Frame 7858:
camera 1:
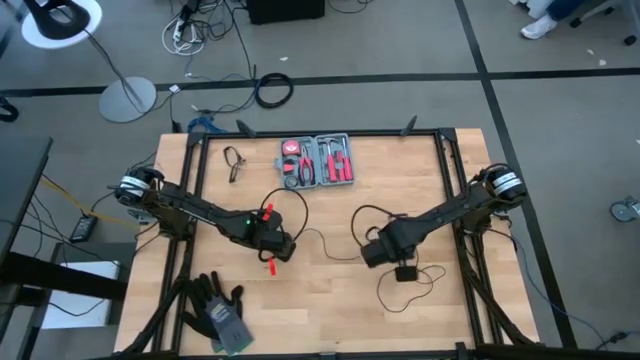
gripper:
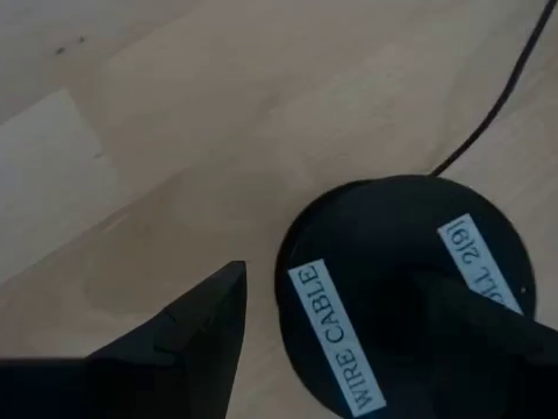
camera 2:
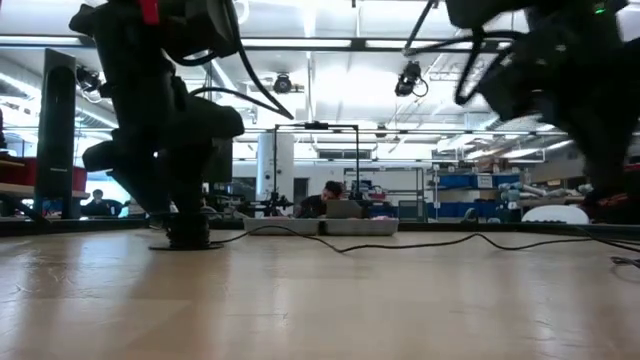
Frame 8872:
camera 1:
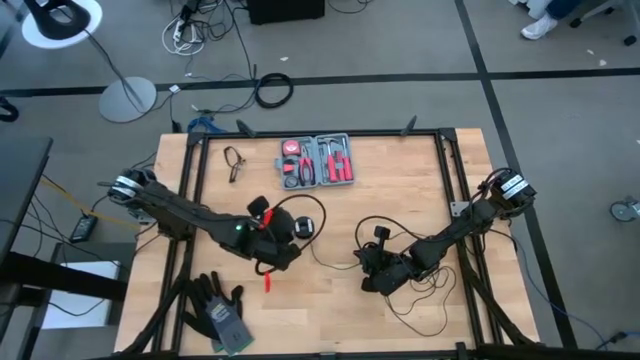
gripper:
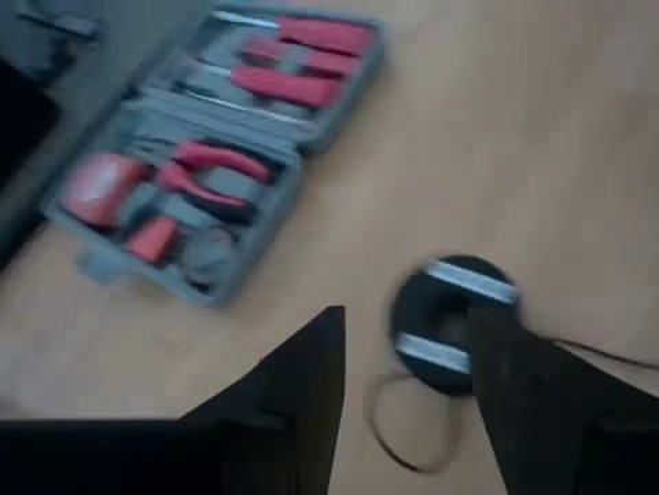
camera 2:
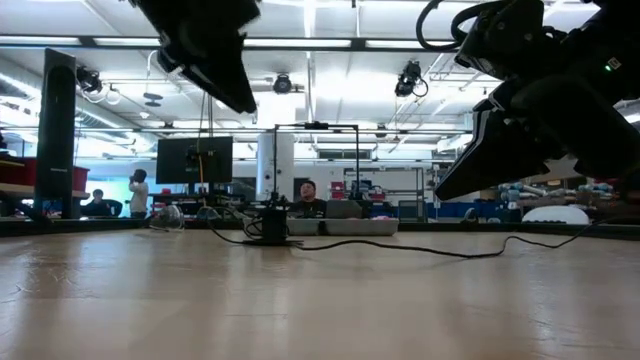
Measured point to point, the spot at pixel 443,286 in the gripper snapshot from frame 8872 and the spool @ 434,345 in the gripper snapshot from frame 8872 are 3.1 centimeters apart.
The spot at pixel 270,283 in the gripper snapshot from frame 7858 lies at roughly 12.6 centimeters from the camera.
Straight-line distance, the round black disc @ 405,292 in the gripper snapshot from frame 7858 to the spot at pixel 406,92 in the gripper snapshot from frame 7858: 6.9 centimeters.
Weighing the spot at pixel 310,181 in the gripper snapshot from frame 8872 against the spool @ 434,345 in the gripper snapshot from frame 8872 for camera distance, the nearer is the spool @ 434,345 in the gripper snapshot from frame 8872.
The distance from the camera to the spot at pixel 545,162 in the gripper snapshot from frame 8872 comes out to 26.9 centimeters.
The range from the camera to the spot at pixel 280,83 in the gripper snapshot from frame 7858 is 12.4 centimeters.
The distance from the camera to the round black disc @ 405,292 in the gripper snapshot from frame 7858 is 9.5 centimeters.
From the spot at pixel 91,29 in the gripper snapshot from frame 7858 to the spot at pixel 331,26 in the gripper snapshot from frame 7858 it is 7.8 centimeters.
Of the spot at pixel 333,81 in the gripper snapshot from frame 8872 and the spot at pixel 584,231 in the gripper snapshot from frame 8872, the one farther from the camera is the spot at pixel 333,81 in the gripper snapshot from frame 8872.
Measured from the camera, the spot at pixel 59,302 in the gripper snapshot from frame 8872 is 36.5 centimeters away.
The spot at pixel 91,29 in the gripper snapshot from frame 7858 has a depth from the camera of 12.1 centimeters.
